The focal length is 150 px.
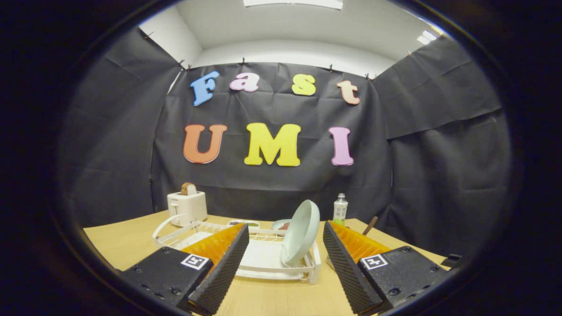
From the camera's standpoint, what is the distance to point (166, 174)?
822 mm

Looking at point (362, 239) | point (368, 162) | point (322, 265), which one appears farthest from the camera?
point (368, 162)

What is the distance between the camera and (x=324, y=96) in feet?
3.60

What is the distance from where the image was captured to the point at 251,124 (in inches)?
39.31

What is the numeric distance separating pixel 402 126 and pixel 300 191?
3.052 ft

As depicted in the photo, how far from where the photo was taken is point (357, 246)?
8.1cm

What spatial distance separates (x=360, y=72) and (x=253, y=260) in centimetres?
182.1

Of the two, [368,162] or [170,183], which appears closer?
[170,183]

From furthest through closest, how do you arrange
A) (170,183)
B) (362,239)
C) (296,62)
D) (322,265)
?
1. (296,62)
2. (170,183)
3. (322,265)
4. (362,239)

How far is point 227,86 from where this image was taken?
1.01 meters

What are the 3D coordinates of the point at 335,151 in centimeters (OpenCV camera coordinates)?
(37.1, -5.4, 99.8)

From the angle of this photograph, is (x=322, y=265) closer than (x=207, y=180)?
Yes

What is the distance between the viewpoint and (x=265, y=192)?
91.9 centimetres

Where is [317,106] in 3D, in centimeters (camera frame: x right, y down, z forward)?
(27.3, -45.0, 108.3)

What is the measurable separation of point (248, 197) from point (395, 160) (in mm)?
1088

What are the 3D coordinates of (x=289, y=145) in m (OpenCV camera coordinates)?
(0.056, -0.093, 1.003)

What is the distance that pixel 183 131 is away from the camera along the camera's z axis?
911 millimetres

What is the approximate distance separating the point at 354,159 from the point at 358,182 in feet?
0.62

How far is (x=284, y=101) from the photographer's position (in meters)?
1.06

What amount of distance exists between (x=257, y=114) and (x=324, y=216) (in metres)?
0.91

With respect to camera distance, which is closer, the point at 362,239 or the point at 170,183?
the point at 362,239

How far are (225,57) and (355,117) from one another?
1395 mm

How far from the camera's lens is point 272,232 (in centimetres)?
45.1
